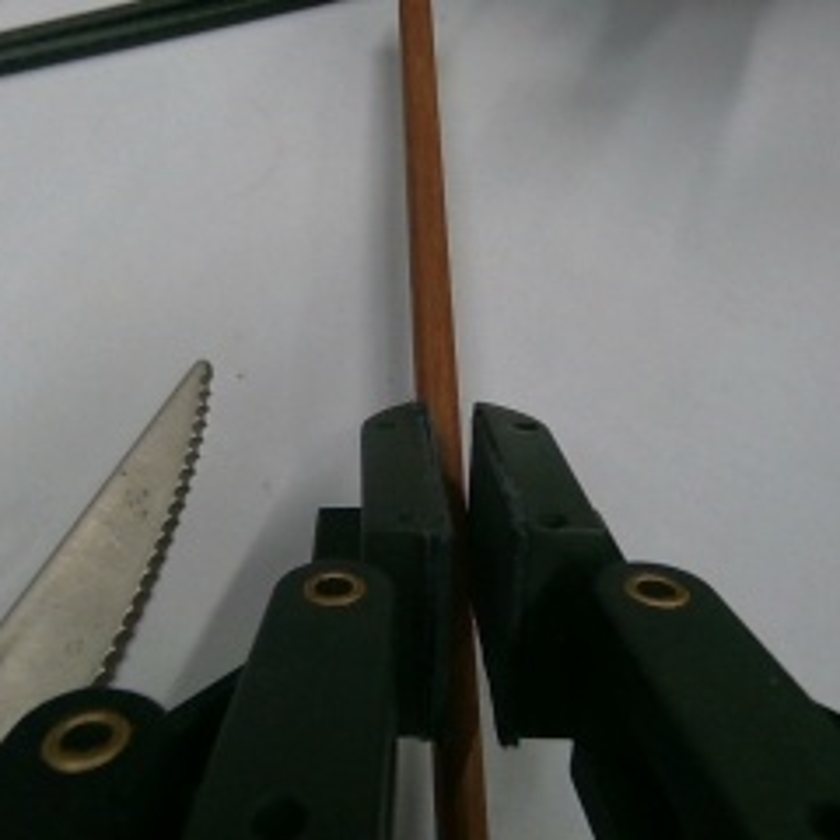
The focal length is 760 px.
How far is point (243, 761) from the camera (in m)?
0.051
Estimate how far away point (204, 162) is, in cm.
15.8
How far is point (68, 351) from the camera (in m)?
0.131
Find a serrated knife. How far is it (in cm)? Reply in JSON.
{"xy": [50, 656], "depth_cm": 10.4}
